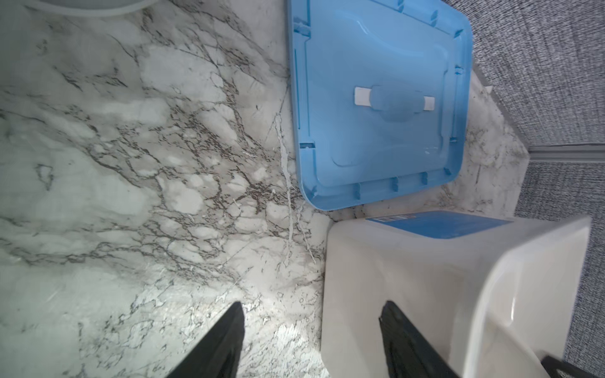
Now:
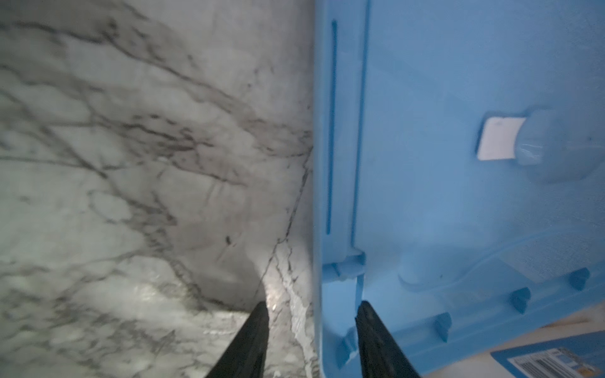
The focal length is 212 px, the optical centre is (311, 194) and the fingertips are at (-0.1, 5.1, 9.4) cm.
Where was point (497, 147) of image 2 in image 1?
[362, 99]
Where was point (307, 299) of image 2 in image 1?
[288, 149]
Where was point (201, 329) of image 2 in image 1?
[242, 150]
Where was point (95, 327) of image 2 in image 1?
[201, 133]
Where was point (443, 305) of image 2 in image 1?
[355, 179]
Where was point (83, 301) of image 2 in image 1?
[199, 119]
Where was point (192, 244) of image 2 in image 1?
[243, 105]
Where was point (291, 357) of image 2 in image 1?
[280, 183]
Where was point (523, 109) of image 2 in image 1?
[370, 85]
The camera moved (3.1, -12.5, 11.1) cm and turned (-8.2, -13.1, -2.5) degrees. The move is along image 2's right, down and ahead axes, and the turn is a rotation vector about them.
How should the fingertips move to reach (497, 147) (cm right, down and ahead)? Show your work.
Same point in image 1: (362, 99)
Lens distortion: small, but non-square pixels can throw off triangulation
Estimated depth ~ 10.3 cm
Right of the camera = (x - centre x) * depth / focal length = (497 - 311) * 10.3 / 212 = 9.0 cm
Down from the camera = (y - centre y) * depth / focal length = (147 - 194) * 10.3 / 212 = -2.3 cm
Offset = (right, down, depth) - fingertips = (9.0, -2.3, 10.3) - (-0.1, 5.1, 9.4) = (9.1, -7.4, 0.9) cm
Between the fingers? no
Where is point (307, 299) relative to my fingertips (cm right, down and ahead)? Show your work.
Same point in image 1: (288, 149)
Lens distortion: small
With the camera's turn undone = (288, 149) rotated by (8.2, 13.1, 2.5) degrees = (340, 116)
Shift in y = 116 - 299 = -183 px
Pixels from centre = 116 - 194 = -78 px
Depth = (focal length * move down - pixels from centre * move ahead) / shift = (212 * (-12.5) - (-78) * 11.1) / (-183) = (-2650 - (-865.8)) / (-183) = -1784.2 / (-183) = 9.7 cm
Right of the camera ~ -0.2 cm
Down from the camera ~ 4.5 cm
Offset = (right, down, depth) - fingertips = (-0.2, 4.5, 9.7) - (-0.1, 5.1, 9.4) = (-0.1, -0.6, 0.3) cm
Between the fingers? maybe
